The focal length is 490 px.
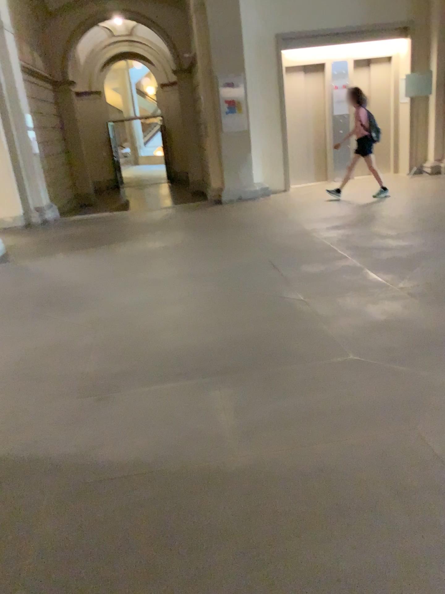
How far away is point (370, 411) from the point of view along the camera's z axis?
7.63 feet

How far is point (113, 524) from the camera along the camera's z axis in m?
1.83

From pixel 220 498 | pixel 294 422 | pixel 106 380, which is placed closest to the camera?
pixel 220 498

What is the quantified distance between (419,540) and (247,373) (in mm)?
1351

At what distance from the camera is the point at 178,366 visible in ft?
9.83

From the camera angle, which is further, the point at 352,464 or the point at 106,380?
the point at 106,380

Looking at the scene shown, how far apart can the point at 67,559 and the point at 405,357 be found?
1992mm

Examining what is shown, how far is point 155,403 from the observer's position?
2.61 metres

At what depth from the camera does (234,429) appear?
2.32 meters

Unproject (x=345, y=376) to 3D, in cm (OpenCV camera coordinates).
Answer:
(67, 46, 266)

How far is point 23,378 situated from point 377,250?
11.3 feet

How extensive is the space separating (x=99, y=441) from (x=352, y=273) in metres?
2.73

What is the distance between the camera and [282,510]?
181 cm

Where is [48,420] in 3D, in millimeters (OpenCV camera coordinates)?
(-896, 670, 2547)

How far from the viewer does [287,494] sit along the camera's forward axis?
74.1 inches

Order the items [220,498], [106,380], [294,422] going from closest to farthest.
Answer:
[220,498], [294,422], [106,380]

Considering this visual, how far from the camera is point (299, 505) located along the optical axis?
1820 millimetres

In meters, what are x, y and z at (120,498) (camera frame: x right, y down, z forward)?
(-0.40, 0.83, 1.95)

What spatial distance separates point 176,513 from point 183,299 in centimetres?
241

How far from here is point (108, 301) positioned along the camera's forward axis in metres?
4.25

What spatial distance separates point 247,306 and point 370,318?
94 centimetres

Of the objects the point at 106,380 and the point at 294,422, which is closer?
the point at 294,422
